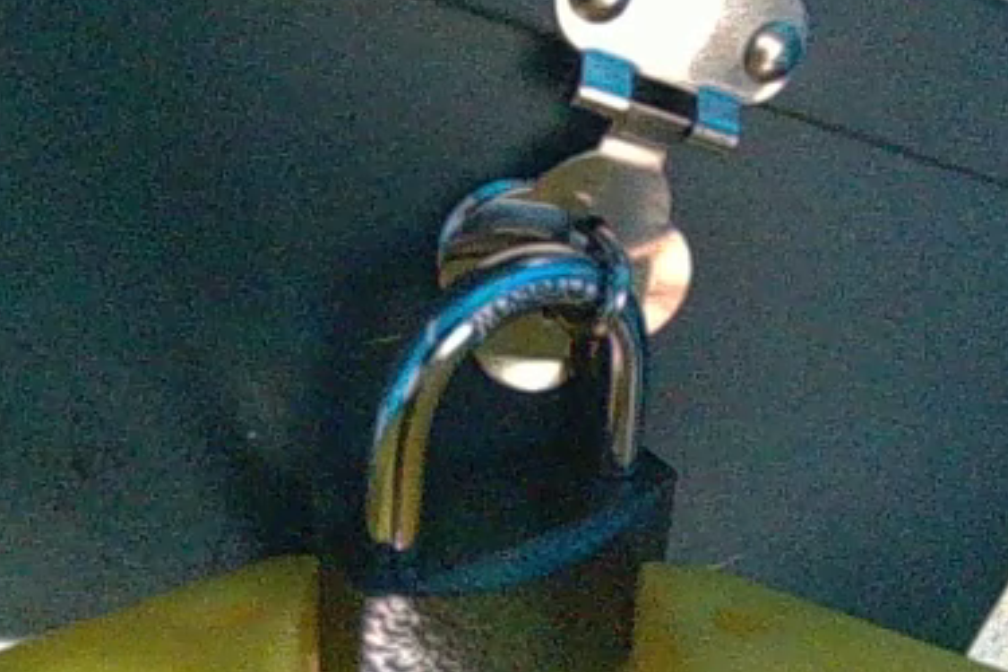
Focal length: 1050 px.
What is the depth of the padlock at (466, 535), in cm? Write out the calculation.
True size ~ 2.3 cm
Opposite edges: (367, 515), (638, 570)
Size in pixels = sqrt((638 - 367)**2 + (570 - 515)**2) = 277 px
Distance = focal length * true size / size in pixels = 1050 * 2.3 / 277 = 8.7 cm
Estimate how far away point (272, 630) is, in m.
0.075
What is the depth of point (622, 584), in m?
0.086
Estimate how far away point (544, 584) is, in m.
0.080
